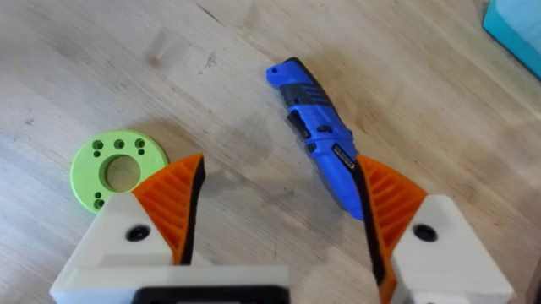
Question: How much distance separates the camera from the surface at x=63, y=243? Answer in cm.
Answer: The depth is 29.6 centimetres.

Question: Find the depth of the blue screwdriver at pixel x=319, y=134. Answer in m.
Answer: Somewhere near 0.320 metres.

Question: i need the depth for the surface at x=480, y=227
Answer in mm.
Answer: That's 401 millimetres.

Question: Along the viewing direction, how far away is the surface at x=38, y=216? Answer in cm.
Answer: Close to 29.4 centimetres.

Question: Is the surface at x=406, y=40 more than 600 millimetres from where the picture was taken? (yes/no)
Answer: no

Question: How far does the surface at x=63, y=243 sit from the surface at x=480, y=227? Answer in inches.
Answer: My estimate is 19.0 inches.

